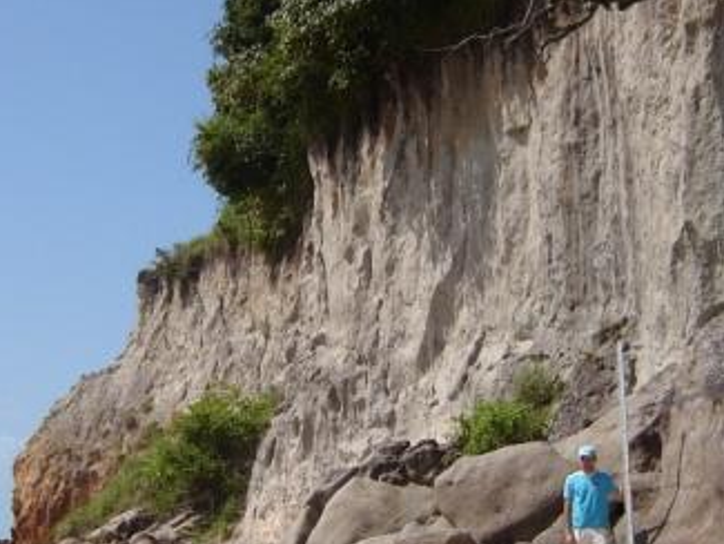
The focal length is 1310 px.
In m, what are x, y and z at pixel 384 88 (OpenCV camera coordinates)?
(0.38, -3.30, 23.94)

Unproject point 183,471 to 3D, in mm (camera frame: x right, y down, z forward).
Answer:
(-3884, 4350, 28290)

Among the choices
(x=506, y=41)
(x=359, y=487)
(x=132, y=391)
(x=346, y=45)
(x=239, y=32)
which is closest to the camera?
(x=359, y=487)

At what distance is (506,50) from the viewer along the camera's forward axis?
69.0 ft

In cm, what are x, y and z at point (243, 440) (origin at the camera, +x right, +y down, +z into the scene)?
(-256, 365, 2826)

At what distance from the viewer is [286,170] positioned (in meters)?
29.6

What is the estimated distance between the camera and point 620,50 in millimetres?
18178

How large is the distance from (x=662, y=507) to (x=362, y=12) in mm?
13291

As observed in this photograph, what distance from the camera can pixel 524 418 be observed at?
690 inches

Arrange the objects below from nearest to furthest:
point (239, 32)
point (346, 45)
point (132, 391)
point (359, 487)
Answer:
point (359, 487) < point (346, 45) < point (239, 32) < point (132, 391)

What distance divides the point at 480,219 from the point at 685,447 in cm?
1115

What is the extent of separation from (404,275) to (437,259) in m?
0.98

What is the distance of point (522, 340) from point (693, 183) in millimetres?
4159

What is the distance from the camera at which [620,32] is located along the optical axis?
18287 mm

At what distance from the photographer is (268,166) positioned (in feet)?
101

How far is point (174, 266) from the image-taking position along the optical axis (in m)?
36.7

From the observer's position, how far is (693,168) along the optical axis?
53.5 feet

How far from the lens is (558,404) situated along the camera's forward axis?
58.4 ft

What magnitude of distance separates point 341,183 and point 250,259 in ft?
25.5

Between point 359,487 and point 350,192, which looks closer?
point 359,487

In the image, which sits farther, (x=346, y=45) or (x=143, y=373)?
(x=143, y=373)

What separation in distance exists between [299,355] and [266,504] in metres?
3.56

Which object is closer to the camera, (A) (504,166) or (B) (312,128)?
(A) (504,166)
